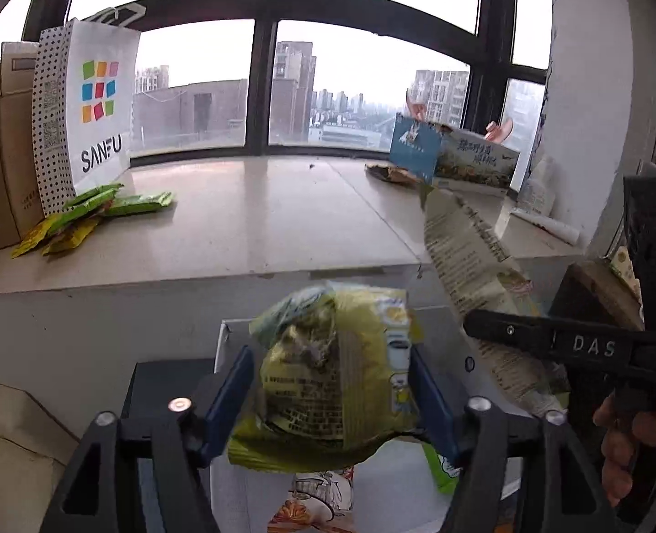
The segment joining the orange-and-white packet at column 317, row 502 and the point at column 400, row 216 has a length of 0.415 m.
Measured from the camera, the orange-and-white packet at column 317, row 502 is 0.162 m away.
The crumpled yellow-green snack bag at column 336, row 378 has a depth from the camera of 0.099 m.
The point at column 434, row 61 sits 0.678 m from the camera.
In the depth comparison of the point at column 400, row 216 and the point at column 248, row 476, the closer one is the point at column 248, row 476.
